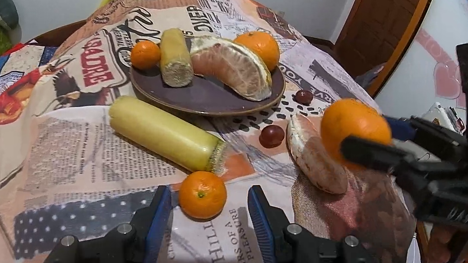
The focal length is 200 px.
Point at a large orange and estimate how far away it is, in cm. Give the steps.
Location: (202, 192)
Opposite edges: (178, 194), (226, 194)
Apparent size = 226 - 178 = 48 px
Physical size ≈ 3.3 cm
Depth = focal length · physical size / apparent size = 200 · 3.3 / 48 = 13.8 cm
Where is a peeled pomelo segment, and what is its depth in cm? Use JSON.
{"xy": [219, 58], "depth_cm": 21.8}
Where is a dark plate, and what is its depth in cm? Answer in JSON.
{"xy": [205, 96], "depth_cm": 22.1}
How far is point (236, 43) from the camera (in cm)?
20.9
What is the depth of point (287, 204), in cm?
15.2
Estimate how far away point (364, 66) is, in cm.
152.9
